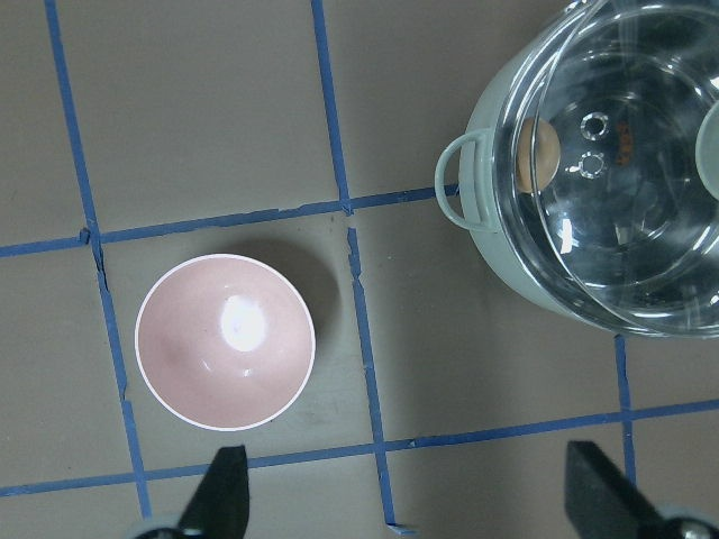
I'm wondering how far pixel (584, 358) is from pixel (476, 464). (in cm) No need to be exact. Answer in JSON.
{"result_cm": 15}
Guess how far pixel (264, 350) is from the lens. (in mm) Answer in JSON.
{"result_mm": 488}
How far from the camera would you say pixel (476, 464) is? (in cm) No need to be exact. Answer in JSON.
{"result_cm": 51}
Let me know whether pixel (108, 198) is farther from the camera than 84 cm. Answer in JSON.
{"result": false}
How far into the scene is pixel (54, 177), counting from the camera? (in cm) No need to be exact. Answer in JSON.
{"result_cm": 48}
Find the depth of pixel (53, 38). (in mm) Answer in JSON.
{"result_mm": 469}
